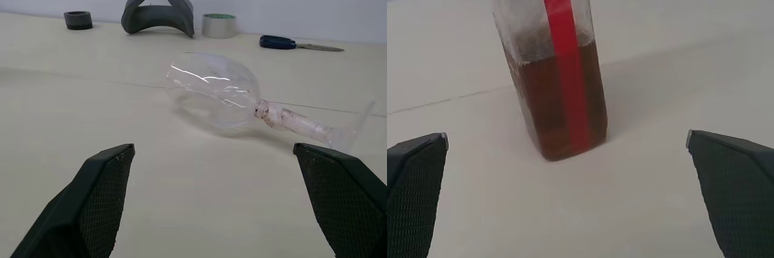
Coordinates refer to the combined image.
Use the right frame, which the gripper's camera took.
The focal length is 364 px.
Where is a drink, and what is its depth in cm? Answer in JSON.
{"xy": [559, 99], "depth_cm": 19.8}
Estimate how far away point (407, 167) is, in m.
0.073
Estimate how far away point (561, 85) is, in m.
0.194
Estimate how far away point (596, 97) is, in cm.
20.4
